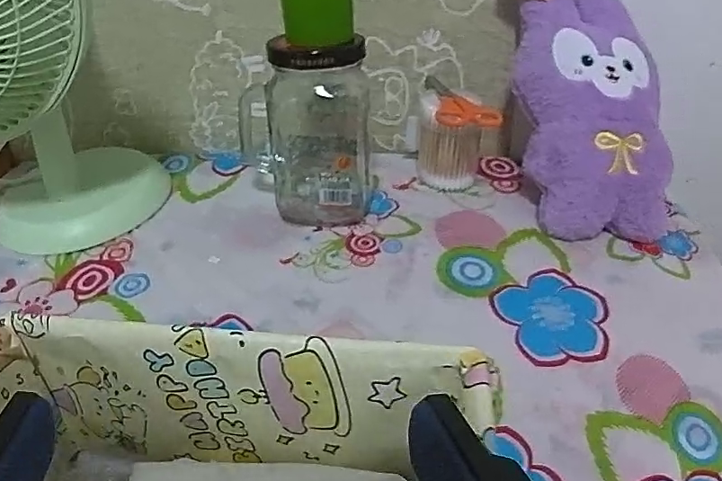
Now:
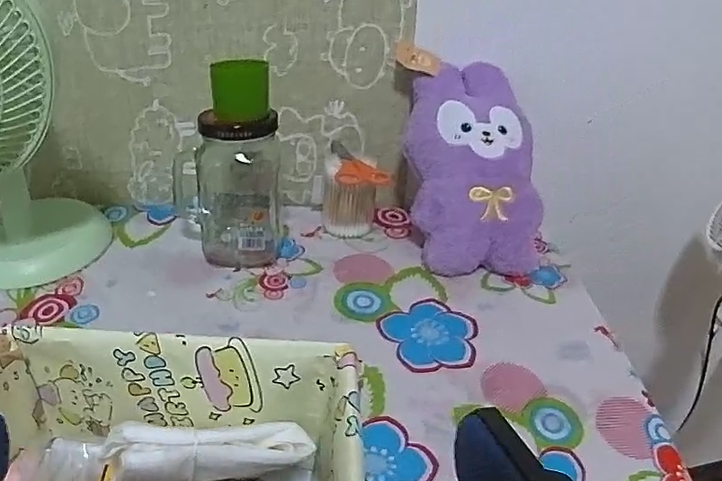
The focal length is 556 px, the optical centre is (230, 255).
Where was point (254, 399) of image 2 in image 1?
[340, 421]
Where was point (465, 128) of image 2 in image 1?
[586, 61]
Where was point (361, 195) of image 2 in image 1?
[463, 139]
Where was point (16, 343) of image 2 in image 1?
[18, 338]
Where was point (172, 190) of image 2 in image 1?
[239, 135]
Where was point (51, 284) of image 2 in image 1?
[96, 248]
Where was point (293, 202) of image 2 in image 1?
[383, 149]
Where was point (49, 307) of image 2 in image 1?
[91, 275]
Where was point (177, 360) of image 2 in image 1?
[233, 366]
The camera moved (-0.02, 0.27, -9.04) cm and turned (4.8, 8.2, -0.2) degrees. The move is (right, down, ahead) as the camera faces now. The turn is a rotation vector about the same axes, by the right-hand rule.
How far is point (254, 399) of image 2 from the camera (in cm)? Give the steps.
In image 1: (340, 421)
Lens distortion: too large to triangulate
Depth ≈ 28.8 cm
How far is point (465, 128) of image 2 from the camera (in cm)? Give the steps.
In image 1: (586, 61)
Lens distortion: too large to triangulate
Depth ≈ 48.5 cm
